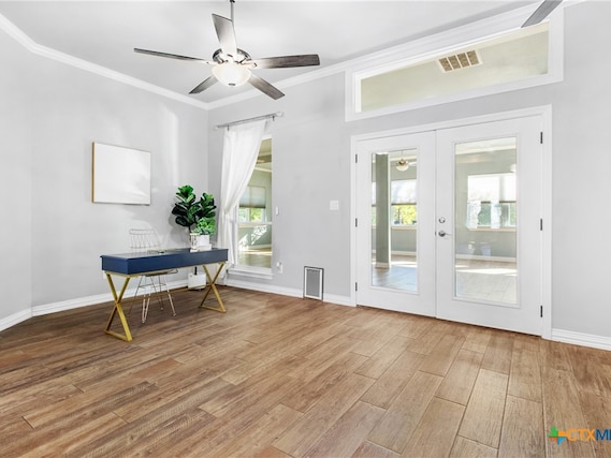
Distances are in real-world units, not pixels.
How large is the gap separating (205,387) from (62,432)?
0.75 m

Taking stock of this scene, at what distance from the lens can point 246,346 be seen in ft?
9.01

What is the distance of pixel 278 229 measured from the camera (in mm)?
4689

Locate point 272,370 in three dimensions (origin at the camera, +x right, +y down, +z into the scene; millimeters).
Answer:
(-243, 1023, 2322)

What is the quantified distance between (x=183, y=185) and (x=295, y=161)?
1.93 meters

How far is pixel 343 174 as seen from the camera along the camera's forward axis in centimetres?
411

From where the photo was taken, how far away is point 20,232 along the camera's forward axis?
3.35 meters

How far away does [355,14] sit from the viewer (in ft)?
10.1

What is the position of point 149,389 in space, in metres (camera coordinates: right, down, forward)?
(-1.00, 1.03, 2.03)

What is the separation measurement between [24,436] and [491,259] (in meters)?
3.74

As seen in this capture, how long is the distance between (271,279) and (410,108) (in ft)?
9.59

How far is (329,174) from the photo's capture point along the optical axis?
4.22 metres

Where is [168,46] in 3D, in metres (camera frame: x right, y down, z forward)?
(-1.54, -2.04, 3.56)

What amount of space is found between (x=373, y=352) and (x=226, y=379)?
120cm

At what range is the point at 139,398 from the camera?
1.93m

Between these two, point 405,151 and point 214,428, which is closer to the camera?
point 214,428

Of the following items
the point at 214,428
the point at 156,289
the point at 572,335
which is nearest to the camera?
the point at 214,428

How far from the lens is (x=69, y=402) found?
6.12ft

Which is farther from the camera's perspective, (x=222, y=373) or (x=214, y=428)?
(x=222, y=373)

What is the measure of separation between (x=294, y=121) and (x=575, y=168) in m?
3.12

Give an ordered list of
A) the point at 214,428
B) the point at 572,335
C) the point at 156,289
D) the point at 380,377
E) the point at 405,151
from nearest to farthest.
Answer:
1. the point at 214,428
2. the point at 380,377
3. the point at 572,335
4. the point at 405,151
5. the point at 156,289

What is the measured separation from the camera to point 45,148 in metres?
3.60

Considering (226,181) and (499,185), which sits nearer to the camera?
(499,185)
